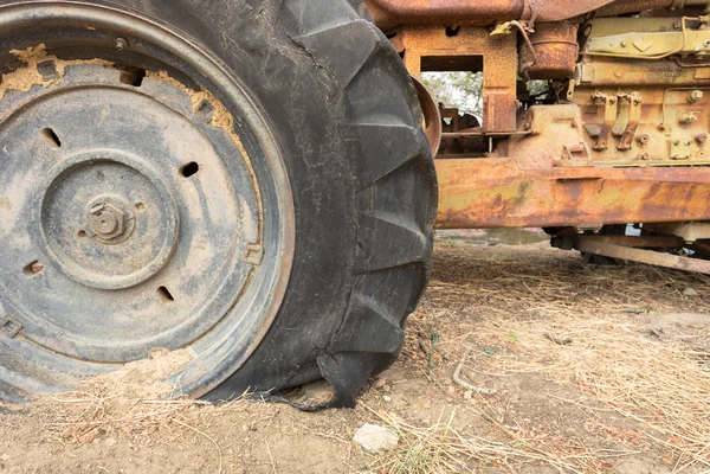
Straight-line distance, the wheel hub seen at (108, 219) to the white debris on ground seen at (376, 437): 65 cm.
From the camera's viewpoint, the farther of the metal bracket seen at (607, 120) and the wheel hub seen at (108, 219) is the metal bracket.
Along the camera's viewing axis, the white debris on ground seen at (376, 437) is 113 cm out.
